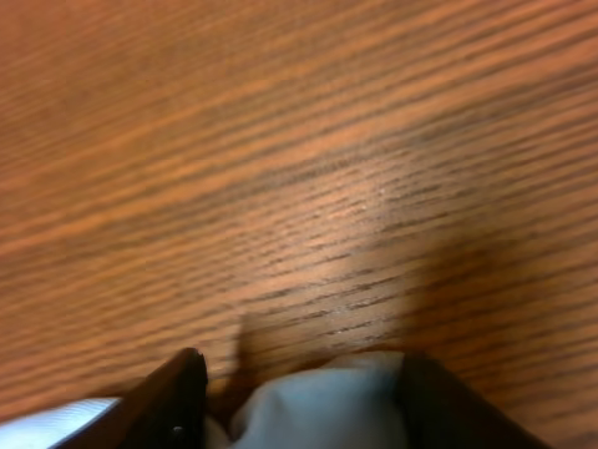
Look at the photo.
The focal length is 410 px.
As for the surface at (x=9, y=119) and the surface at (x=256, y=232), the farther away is the surface at (x=9, y=119).
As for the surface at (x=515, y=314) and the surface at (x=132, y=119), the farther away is the surface at (x=132, y=119).
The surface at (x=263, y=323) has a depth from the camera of 117 millimeters.
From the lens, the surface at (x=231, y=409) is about 116 millimeters away.
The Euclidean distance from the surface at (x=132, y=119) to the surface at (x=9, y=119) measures 52 millimeters.
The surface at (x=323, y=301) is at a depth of 113 millimeters.
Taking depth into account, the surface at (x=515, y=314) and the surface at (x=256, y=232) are 73 millimeters apart.
